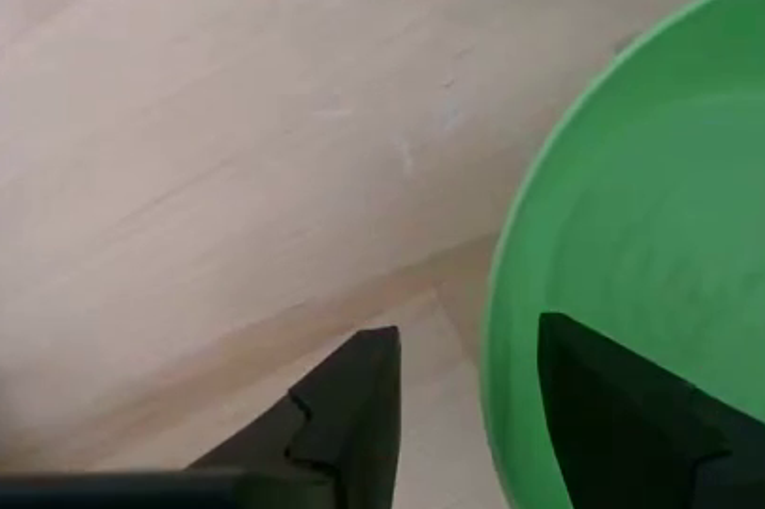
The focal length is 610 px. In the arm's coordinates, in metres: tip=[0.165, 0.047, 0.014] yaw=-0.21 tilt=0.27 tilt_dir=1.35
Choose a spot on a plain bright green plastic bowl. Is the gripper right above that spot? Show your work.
Plain bright green plastic bowl: pixel (754, 223)
Going straight down, the gripper lands at: (451, 300)
Gap right in the picture ≈ 0.065 m
Gap up in the picture ≈ 0.018 m
Picture right, in the arm's axes = (cos(yaw), sin(yaw)) = (cos(-0.21), sin(-0.21)) = (0.978, -0.208)
Picture up, in the arm's axes = (-sin(yaw), cos(yaw)) = (0.208, 0.978)
Move = gap right × picture right + gap up × picture up = 0.065 × (0.978, -0.208) + 0.018 × (0.208, 0.978) = (0.067, 0.004) m
Goal = tip + move = (0.165, 0.047) + (0.067, 0.004) = (0.232, 0.051) m
Distance to move = √(0.067² + 0.004²) = 0.067 m
Lined up (within 0.02 m)? 0.067 ≥ 0.02, so no
